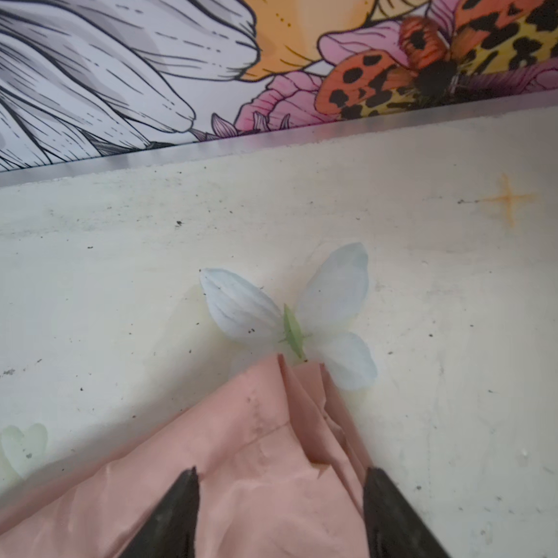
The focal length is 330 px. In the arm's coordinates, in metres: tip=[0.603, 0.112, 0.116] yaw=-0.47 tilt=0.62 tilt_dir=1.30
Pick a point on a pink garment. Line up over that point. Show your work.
Pink garment: pixel (269, 439)
Spot straight below the gripper: (302, 416)
Gap right in the picture ≈ -0.015 m
Gap up in the picture ≈ -0.005 m
Picture right, in the arm's axes = (cos(yaw), sin(yaw)) = (cos(-0.47), sin(-0.47)) = (0.892, -0.453)
Picture up, in the arm's axes = (-sin(yaw), cos(yaw)) = (0.453, 0.892)
Move = gap right * picture right + gap up * picture up = -0.015 * (0.892, -0.453) + (-0.005) * (0.453, 0.892) = (-0.016, 0.002) m
New position = tip + move = (0.603, 0.112) + (-0.016, 0.002) = (0.587, 0.114) m
Distance to move = sqrt((-0.016)^2 + 0.002^2) = 0.016 m
Lined up before moving (within 0.02 m)? 0.016 < 0.02, so yes
